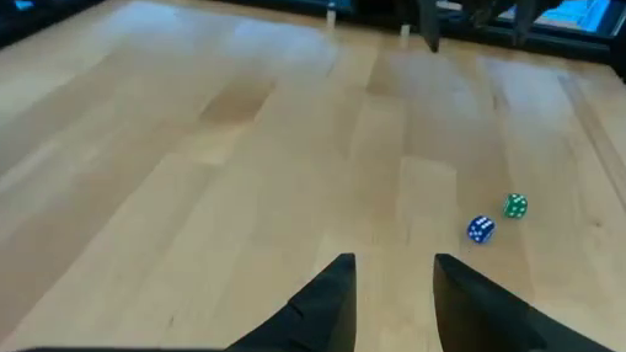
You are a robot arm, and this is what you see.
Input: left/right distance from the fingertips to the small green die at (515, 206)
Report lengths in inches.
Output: 4.7 to the right
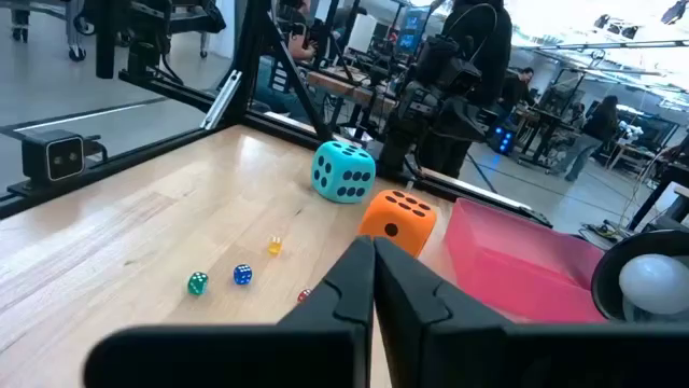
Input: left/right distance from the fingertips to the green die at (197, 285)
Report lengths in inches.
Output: 5.5 to the left
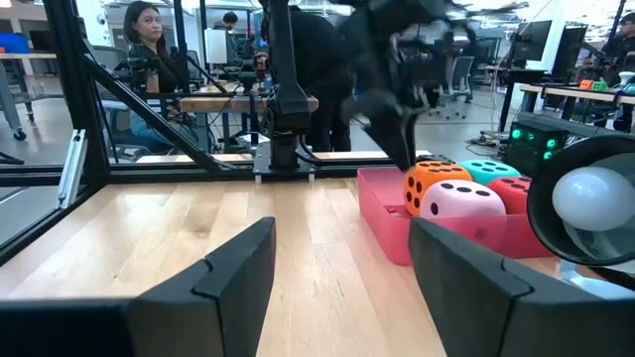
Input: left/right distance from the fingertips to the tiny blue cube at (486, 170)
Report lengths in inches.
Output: 9.7 to the right
